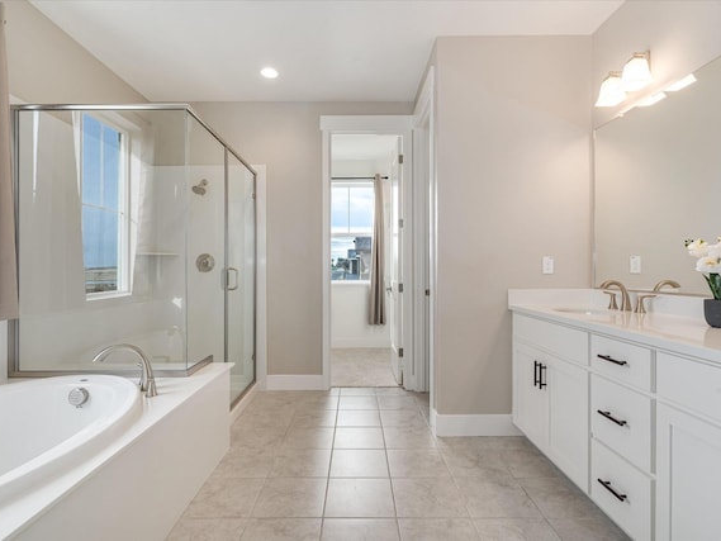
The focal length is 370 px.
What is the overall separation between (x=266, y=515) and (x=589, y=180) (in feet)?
8.65

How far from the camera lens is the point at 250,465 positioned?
2061 millimetres

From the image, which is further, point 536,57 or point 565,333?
point 536,57

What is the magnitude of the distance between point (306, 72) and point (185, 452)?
2668 millimetres

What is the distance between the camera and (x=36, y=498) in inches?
38.2

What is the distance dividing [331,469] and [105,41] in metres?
3.06

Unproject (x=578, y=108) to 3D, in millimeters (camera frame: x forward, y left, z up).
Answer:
(2423, -1427, 1062)

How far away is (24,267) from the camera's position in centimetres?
203

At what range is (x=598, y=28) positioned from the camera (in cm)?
236

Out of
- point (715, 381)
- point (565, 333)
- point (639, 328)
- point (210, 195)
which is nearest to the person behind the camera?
point (715, 381)

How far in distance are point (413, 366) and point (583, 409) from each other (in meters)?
1.77

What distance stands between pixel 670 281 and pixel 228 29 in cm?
291

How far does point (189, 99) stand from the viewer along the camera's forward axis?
133 inches

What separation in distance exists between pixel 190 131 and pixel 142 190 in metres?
0.55

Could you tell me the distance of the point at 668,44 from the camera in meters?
1.84

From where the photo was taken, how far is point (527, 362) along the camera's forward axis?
7.13 feet

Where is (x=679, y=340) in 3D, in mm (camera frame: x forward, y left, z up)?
(1175, -1018, -222)

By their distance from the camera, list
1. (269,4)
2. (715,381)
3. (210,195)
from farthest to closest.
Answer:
(210,195) → (269,4) → (715,381)

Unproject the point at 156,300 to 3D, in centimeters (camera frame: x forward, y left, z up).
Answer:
(230, 124, -19)

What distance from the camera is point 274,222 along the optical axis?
3.39 m

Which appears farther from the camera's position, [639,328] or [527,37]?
[527,37]

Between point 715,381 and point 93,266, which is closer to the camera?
point 715,381

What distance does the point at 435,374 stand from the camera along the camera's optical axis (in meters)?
2.48
